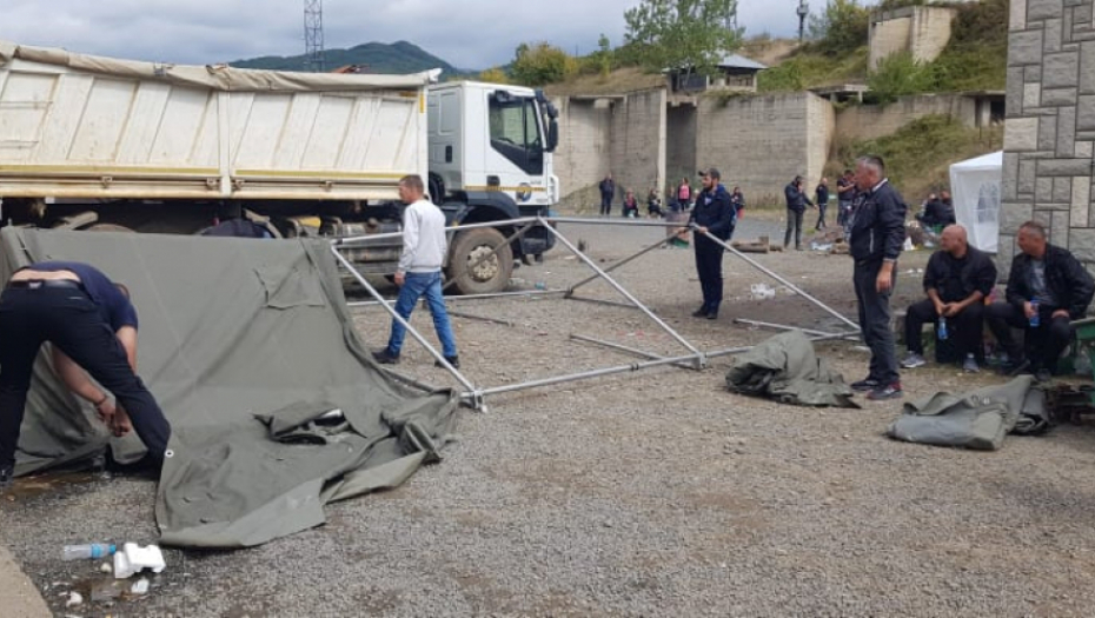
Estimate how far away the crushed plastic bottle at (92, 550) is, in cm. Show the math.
Edge pixels: (61, 552), (116, 550)
True span ≈ 24.4 cm
Span in the image = √((116 - 61)² + (552 - 550)²) = 55 px
Focal length ≈ 1000 px
Distance from the camera = focal length × true span / span in the image = 1000 × 24.4 / 55 = 443.6 cm
